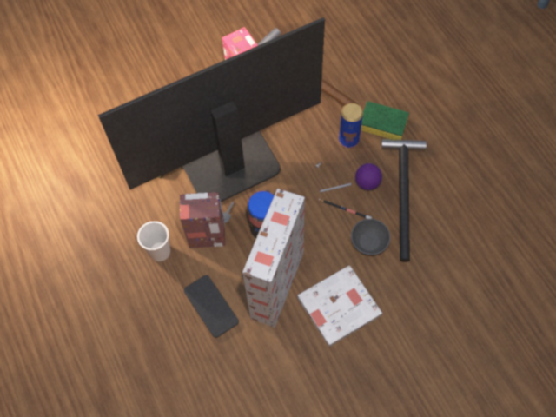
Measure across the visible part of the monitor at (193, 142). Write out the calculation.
Actual size ≈ 51.3 cm
Endpoints: (122, 174), (321, 88)
Apparent size = √((321 - 122)² + (174 - 88)²) = 217 px
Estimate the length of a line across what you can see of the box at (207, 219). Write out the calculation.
Actual size ≈ 9.5 cm
Endpoints: (181, 221), (223, 218)
Apparent size = √((223 - 181)² + (221 - 218)²) = 42 px
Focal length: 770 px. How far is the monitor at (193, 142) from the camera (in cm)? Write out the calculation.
Depth = focal length · actual size / apparent size = 770 · 51.3 / 217 = 182.0 cm
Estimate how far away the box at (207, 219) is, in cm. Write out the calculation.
Depth = focal length · actual size / apparent size = 770 · 9.5 / 42 = 174.2 cm
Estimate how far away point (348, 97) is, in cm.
200.8
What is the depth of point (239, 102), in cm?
172.9
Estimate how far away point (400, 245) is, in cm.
183.0
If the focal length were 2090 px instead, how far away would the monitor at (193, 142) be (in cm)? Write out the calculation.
Depth = focal length · actual size / apparent size = 2090 · 51.3 / 217 = 494.1 cm
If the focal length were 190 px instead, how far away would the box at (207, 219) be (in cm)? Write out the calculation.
Depth = focal length · actual size / apparent size = 190 · 9.5 / 42 = 43.0 cm
